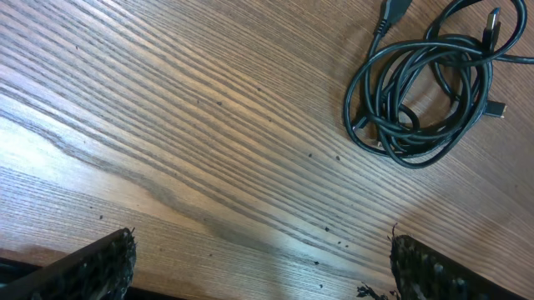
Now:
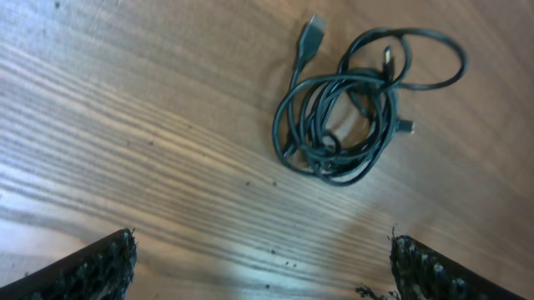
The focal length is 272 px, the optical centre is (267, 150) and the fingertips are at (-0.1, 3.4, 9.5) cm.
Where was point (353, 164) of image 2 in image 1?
[427, 147]
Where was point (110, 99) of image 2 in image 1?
[185, 54]
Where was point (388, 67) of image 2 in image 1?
[491, 35]
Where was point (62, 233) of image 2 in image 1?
[132, 183]
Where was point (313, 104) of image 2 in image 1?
[392, 74]
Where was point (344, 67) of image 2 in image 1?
[432, 34]
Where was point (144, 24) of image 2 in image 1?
out of view
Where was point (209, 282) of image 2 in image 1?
[260, 249]
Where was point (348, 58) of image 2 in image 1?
[440, 23]
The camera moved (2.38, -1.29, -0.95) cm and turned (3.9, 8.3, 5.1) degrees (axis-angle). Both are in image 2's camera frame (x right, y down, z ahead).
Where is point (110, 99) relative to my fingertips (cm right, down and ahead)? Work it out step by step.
Match in image 1: (185, 54)
Lens distortion: small
With the camera's turn undone = (185, 54) rotated by (-3.9, -8.3, -5.1) degrees = (134, 79)
Parallax in x = 134 - 110 = 24 px
Pixels from centre = 134 - 267 = -133 px
Depth = (focal length * move right - pixels from centre * move ahead) / parallax = (272 * 2.38 - (-133) * (-0.95)) / 24 = (647.36 - 126.35) / 24 = 521.01 / 24 = 21.7 cm
Right of the camera ≈ -12.7 cm
Down from the camera ≈ -4.2 cm
Offset = (right, down, depth) - fingertips = (-12.7, -4.2, 21.7) - (-0.1, 3.4, 9.5) = (-12.6, -7.6, 12.2) cm
Between the fingers? no
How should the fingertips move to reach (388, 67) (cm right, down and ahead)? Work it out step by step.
Match in image 1: (491, 35)
Lens distortion: small
With the camera's turn undone = (491, 35) rotated by (-3.9, -8.3, -5.1) degrees = (418, 51)
Parallax in x = 418 - 388 = 30 px
Pixels from centre = 418 - 267 = 151 px
Depth = (focal length * move right - pixels from centre * move ahead) / parallax = (272 * 2.38 - 151 * (-0.95)) / 30 = (647.36 - (-143.45)) / 30 = 790.81 / 30 = 26.4 cm
Right of the camera = (x - centre x) * depth / focal length = (388 - 267) * 26.4 / 272 = 11.7 cm
Down from the camera = (y - centre y) * depth / focal length = (67 - 150) * 26.4 / 272 = -8.1 cm
Offset = (right, down, depth) - fingertips = (11.7, -8.1, 26.4) - (-0.1, 3.4, 9.5) = (11.8, -11.5, 16.9) cm
Between the fingers? no
